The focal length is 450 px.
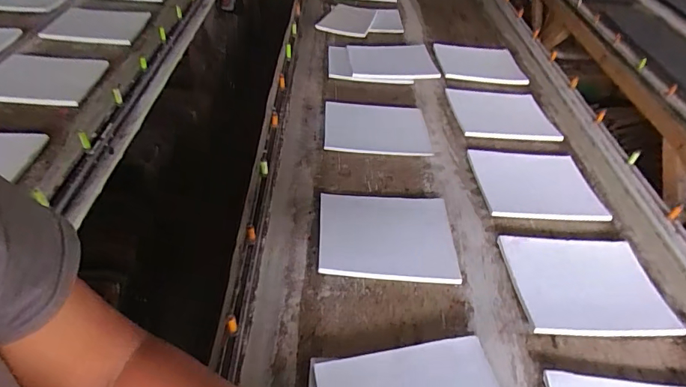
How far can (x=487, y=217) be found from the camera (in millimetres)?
946

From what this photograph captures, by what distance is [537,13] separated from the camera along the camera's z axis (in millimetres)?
2016

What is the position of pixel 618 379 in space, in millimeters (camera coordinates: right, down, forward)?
(431, 290, 697)

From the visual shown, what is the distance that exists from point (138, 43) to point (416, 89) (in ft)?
2.740

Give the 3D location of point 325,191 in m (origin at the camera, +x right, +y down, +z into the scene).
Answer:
(-0.039, -0.004, 0.978)

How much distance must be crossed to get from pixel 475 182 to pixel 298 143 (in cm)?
42.9

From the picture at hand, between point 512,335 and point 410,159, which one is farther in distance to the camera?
point 410,159

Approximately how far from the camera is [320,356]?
2.266 feet

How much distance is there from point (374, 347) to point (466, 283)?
231 mm

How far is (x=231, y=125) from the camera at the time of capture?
70.25 inches

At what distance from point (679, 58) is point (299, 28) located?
1.231 meters

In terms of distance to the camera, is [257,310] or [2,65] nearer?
[257,310]

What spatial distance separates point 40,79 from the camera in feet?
3.634

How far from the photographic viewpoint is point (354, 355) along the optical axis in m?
0.682

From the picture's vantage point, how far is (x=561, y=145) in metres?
1.143

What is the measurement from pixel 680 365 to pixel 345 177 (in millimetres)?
684

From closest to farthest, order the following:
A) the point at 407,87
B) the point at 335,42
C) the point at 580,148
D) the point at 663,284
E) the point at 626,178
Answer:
the point at 663,284 → the point at 626,178 → the point at 580,148 → the point at 407,87 → the point at 335,42

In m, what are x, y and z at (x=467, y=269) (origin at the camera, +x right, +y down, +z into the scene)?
(0.240, 0.147, 0.859)

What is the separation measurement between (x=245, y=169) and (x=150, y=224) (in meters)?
0.405

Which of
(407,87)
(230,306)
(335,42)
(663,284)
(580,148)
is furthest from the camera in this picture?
(335,42)

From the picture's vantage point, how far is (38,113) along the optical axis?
1.026 metres

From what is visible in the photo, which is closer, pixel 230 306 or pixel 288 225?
pixel 230 306

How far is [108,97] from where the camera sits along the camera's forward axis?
1039 millimetres
